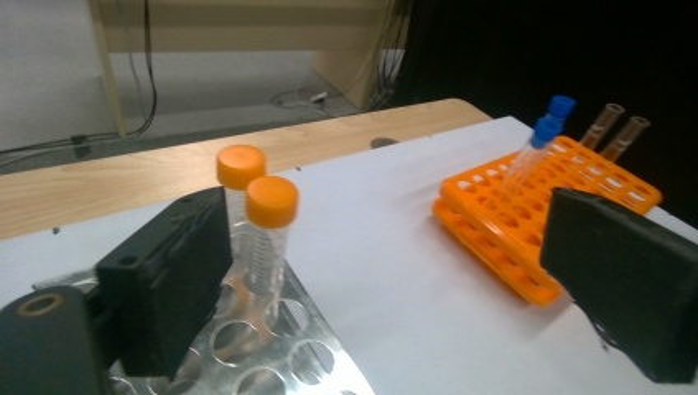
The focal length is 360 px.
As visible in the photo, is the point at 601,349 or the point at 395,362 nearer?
the point at 395,362

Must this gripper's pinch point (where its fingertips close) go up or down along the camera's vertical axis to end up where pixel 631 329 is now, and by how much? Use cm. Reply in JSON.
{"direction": "down", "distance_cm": 2.5}

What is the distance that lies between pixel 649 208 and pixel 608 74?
778 millimetres

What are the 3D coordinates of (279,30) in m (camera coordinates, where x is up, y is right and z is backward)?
(0.699, -0.291, -1.488)

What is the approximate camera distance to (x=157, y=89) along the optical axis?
171.1cm

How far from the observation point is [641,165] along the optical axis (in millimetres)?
917

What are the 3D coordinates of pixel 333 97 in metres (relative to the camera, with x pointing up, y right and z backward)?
(0.567, -0.086, -2.034)

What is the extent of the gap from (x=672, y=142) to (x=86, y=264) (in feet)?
3.78

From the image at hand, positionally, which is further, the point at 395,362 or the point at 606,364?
the point at 606,364

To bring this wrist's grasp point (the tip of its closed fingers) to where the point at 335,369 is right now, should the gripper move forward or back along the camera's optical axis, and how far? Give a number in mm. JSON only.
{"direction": "forward", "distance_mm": 36}

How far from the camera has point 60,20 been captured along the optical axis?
6.948 feet

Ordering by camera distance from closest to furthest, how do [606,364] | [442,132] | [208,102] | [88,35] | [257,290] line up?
[257,290] < [606,364] < [442,132] < [208,102] < [88,35]

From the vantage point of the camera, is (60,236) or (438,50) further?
(438,50)

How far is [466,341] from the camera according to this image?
0.25 meters

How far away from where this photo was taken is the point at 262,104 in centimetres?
182.2

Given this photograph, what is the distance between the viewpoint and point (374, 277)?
0.28 metres

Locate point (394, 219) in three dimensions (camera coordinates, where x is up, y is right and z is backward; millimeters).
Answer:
(-21, 43, -335)

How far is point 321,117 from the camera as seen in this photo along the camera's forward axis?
183.0 cm

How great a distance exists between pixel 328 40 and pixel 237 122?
0.56m

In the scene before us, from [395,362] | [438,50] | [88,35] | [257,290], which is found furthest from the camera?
[88,35]

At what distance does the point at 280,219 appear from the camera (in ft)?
0.45

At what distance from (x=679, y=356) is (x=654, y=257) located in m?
0.02

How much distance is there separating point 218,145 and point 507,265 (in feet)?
1.04

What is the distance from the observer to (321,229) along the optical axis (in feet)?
1.00

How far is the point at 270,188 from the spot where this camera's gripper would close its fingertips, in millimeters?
50

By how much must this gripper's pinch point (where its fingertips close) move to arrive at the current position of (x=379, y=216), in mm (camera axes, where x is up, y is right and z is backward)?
(-16, 19, -222)

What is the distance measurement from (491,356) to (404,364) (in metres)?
0.07
